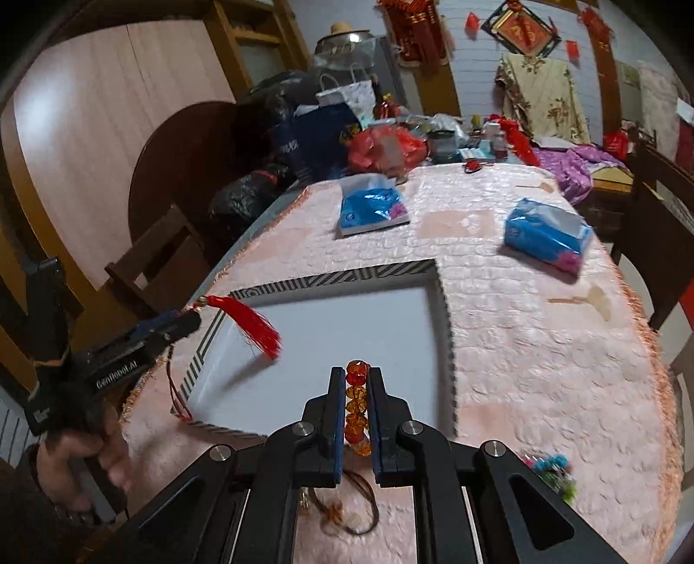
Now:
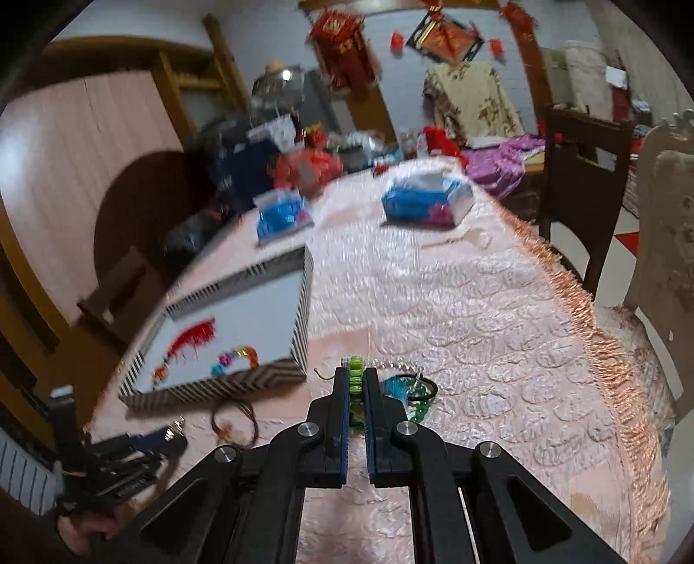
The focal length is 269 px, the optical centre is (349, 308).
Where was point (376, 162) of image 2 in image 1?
[465, 154]
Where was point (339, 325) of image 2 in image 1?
[472, 392]
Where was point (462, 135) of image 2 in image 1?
[529, 130]
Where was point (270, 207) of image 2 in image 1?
[358, 191]
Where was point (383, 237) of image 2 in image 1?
[503, 271]
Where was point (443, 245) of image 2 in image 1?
[570, 303]
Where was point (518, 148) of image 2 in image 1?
[585, 158]
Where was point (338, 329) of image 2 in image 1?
[473, 398]
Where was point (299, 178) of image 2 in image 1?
[382, 156]
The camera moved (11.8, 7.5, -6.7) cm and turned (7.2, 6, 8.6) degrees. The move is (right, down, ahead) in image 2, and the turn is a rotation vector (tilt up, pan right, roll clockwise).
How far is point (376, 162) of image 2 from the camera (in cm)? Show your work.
Match in image 1: (465, 154)
Lens distortion: too large to triangulate
Estimated depth ≈ 82.9 cm
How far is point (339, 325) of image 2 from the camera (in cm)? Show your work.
Match in image 1: (472, 392)
Lens distortion: too large to triangulate
Estimated depth ≈ 29.6 cm
